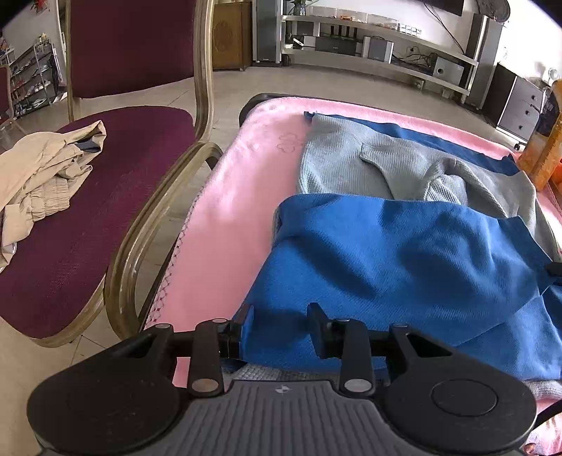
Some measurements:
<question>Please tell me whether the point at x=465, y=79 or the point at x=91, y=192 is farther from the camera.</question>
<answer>The point at x=465, y=79</answer>
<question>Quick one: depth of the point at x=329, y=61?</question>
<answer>1.758 m</answer>
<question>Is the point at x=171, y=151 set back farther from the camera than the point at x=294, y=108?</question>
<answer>Nope</answer>
